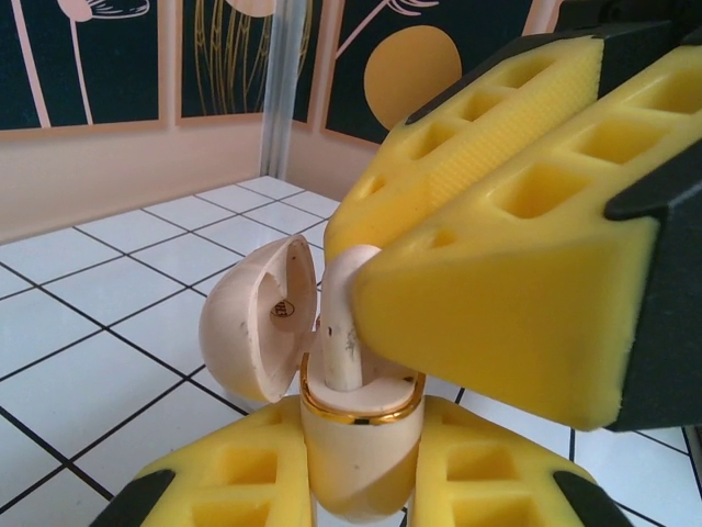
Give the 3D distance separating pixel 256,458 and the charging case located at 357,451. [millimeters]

16 millimeters.

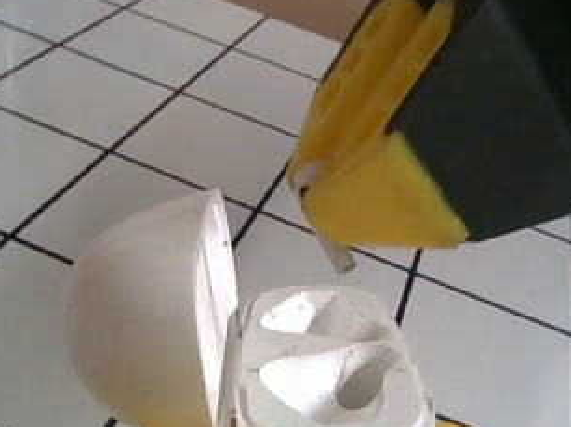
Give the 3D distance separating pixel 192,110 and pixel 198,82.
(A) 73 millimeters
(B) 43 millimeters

B

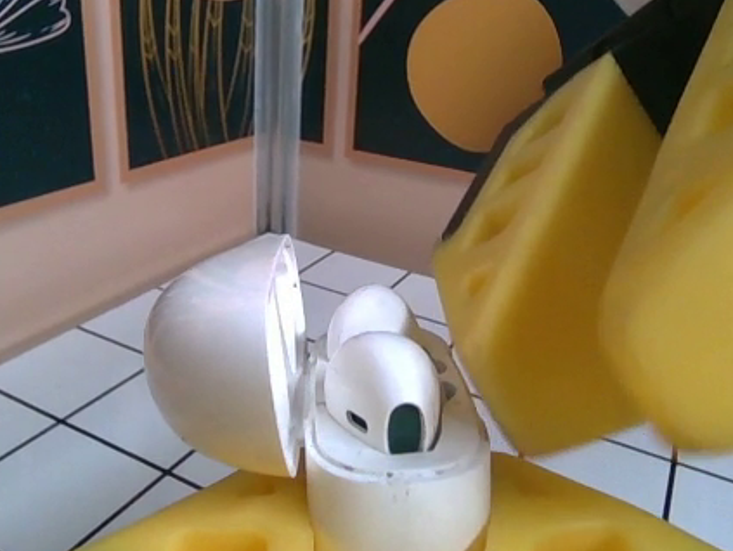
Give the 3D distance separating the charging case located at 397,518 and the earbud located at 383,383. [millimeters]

13 millimeters.

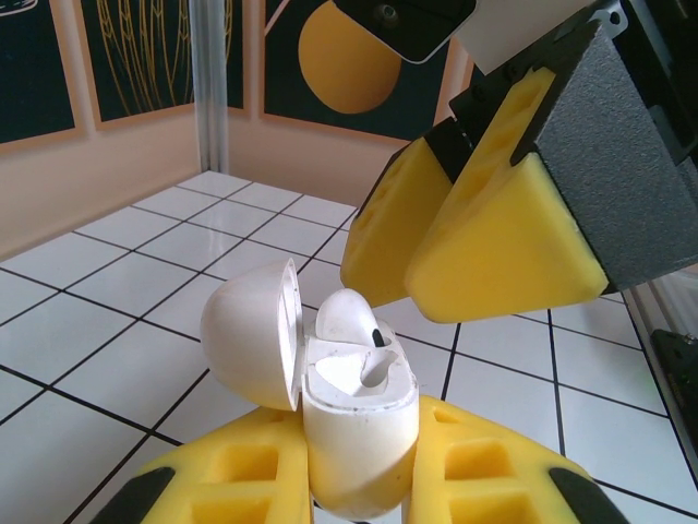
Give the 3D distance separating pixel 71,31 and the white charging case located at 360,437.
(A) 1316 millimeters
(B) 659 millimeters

B

